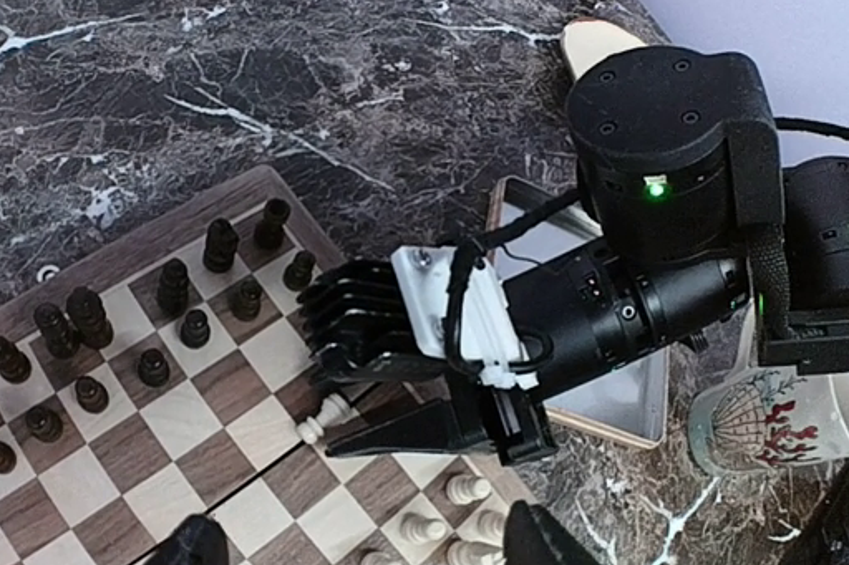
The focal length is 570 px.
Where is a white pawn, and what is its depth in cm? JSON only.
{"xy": [337, 410], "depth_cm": 27.1}
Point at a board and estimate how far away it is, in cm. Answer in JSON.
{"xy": [53, 534], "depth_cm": 21.4}
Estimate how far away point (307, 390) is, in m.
0.28
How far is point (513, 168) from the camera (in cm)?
43.8
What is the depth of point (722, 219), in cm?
16.6
